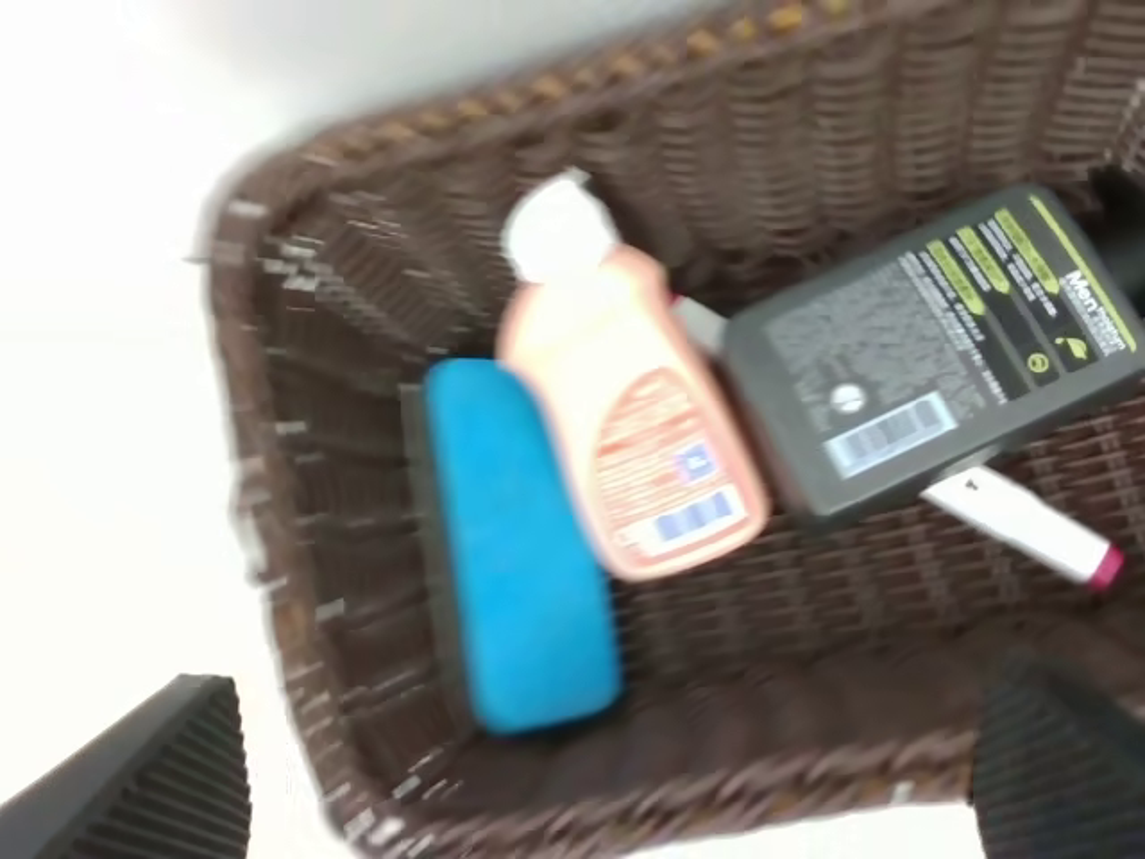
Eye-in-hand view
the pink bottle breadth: 45 millimeters.
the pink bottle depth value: 293 millimeters.
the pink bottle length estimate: 111 millimeters.
